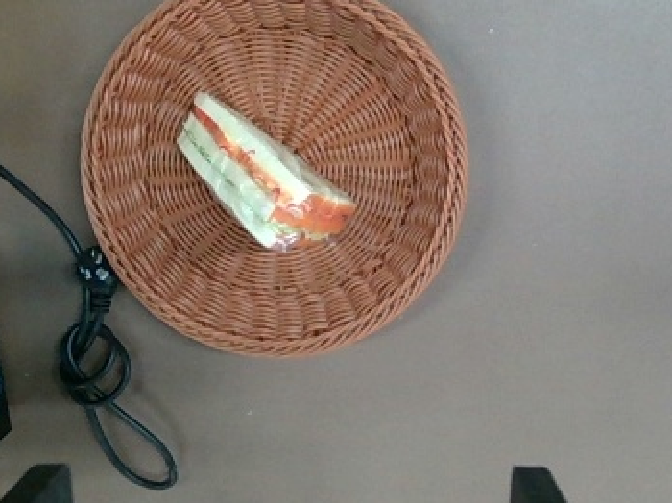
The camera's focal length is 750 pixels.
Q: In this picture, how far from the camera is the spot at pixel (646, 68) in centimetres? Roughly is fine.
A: The depth is 59 cm.
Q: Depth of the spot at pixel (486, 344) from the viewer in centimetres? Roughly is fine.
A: Approximately 65 cm.
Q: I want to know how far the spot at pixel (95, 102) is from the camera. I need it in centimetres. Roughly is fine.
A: That's 55 cm.
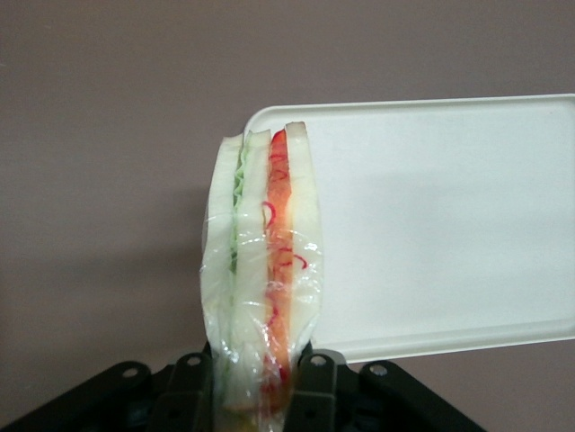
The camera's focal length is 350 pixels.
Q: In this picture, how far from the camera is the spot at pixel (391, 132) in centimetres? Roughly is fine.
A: The depth is 36 cm.
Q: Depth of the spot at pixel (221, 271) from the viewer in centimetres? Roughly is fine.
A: Approximately 14 cm.
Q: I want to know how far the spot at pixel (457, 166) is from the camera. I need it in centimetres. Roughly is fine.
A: That's 37 cm.
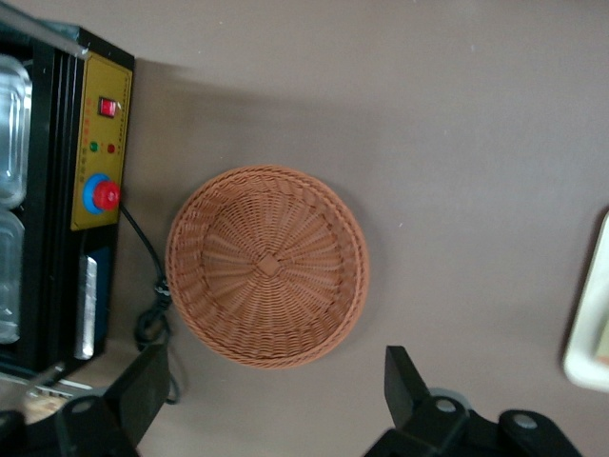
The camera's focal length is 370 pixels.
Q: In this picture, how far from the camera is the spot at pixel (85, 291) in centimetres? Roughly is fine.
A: The depth is 51 cm.
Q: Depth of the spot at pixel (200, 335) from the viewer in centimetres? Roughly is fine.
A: Approximately 54 cm.
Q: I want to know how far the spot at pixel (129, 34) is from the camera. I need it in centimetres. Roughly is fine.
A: That's 55 cm.
